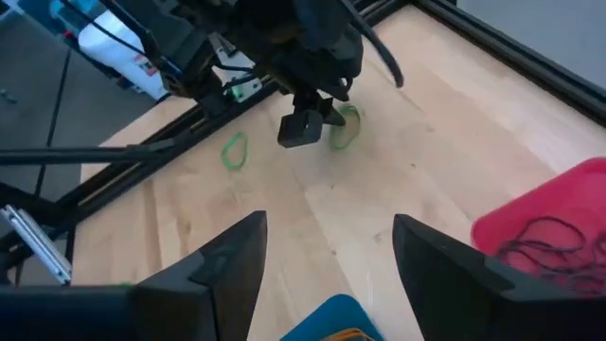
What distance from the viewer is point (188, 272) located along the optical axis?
63mm

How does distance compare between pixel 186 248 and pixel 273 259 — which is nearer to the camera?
pixel 273 259

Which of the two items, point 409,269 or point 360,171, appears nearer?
point 409,269

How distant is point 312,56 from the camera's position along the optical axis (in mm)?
334

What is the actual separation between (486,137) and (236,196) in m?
0.334

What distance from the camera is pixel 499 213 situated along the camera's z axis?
252 millimetres

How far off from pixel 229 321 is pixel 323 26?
0.794 feet

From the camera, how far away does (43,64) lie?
140.58 inches

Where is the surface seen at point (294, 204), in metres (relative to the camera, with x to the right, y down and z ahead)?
(-0.014, 0.042, 0.408)

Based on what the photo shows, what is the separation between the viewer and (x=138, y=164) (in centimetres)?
56.0

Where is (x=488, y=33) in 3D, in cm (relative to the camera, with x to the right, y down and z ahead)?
(23.9, -18.1, 39.8)

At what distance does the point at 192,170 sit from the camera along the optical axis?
52.2 centimetres

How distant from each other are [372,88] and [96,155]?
0.451 meters

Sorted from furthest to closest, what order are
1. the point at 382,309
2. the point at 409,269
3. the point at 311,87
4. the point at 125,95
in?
the point at 125,95 → the point at 311,87 → the point at 382,309 → the point at 409,269

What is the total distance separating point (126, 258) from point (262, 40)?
40.5cm

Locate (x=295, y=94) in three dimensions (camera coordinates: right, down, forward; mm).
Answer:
(-11, -94, 371)

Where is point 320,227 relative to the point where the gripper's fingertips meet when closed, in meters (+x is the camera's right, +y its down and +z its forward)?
(0.009, 0.049, 0.268)

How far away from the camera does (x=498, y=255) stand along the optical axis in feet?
0.946

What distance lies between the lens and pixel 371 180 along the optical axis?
0.380 m

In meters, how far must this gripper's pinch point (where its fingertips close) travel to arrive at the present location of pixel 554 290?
0.063

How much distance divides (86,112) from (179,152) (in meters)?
2.622

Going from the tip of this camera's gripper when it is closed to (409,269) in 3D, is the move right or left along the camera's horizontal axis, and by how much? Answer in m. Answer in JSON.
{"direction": "right", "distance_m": 0.021}

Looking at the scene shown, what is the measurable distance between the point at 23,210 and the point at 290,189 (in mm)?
457

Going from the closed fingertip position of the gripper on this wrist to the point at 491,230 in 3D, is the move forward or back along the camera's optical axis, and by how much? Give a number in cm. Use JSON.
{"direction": "forward", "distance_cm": 15.8}

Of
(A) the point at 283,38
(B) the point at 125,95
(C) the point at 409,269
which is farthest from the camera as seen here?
(B) the point at 125,95

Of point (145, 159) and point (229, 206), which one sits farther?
point (145, 159)

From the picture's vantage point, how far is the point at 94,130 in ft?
7.748
